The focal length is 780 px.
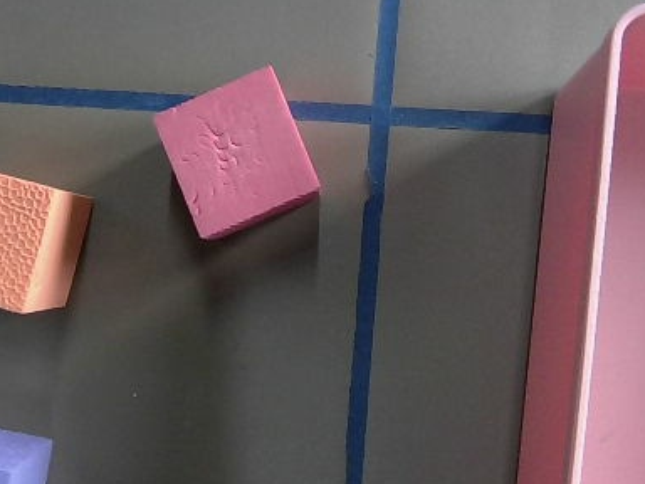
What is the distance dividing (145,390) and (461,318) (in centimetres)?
17.1

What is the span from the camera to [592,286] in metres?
0.31

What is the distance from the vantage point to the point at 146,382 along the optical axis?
40.9 centimetres

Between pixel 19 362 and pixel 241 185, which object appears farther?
pixel 19 362

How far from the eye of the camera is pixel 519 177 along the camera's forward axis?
41.1 cm

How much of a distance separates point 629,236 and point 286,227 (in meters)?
0.17

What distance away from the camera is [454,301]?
16.15 inches

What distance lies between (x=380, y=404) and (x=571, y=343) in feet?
0.38

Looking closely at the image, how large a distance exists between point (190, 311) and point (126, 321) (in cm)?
3.5

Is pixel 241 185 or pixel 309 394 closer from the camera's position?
pixel 241 185

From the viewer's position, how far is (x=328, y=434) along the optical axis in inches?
16.11

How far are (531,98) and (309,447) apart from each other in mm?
216

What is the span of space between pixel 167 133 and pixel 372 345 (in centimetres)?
15.3

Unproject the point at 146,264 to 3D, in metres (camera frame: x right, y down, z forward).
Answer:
(-0.094, 0.012, 0.409)

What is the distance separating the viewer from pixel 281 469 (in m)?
0.41

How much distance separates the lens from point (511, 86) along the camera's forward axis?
41.1 centimetres

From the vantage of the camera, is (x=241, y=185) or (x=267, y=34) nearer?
(x=241, y=185)

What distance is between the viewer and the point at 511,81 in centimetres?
41.1

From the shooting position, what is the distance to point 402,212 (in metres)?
0.41

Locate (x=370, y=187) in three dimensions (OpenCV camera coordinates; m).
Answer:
(0.025, -0.029, 0.410)

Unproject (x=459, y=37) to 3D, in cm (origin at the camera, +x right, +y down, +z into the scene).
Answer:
(7.1, -10.6, 41.1)
